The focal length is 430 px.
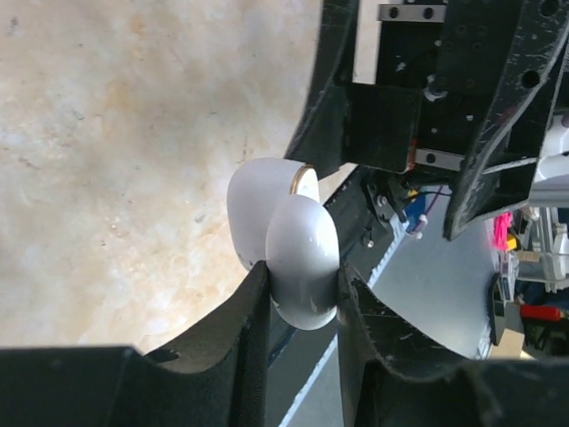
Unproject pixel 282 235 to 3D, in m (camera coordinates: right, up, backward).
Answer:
(0.000, -0.007, -0.133)

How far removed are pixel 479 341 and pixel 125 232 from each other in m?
0.77

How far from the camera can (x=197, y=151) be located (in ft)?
1.04

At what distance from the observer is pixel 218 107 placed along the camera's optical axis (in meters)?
0.33

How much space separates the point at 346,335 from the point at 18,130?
208mm

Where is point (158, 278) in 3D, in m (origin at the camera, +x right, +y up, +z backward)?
(-0.084, -0.044, -0.296)

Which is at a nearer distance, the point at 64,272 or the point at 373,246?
the point at 64,272

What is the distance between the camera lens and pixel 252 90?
14.11 inches

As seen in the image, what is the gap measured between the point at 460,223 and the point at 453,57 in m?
0.10

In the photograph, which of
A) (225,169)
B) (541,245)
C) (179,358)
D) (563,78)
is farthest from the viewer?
(541,245)

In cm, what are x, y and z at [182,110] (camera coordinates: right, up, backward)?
(-7.1, 7.2, -30.7)

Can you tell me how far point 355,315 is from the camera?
97 millimetres

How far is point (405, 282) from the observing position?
570mm

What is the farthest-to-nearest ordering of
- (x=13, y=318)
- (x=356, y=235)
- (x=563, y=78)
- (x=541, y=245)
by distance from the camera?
(x=541, y=245) > (x=356, y=235) > (x=563, y=78) > (x=13, y=318)

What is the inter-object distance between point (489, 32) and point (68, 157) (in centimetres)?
23.4

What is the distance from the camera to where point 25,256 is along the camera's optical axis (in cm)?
23.4

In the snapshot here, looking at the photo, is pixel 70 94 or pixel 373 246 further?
pixel 373 246

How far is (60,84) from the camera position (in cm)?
24.6

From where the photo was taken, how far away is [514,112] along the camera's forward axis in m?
0.18

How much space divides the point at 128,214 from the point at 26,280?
0.07 m

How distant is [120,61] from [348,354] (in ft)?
0.79

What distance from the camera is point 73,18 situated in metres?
0.25

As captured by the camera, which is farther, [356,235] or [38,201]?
[356,235]
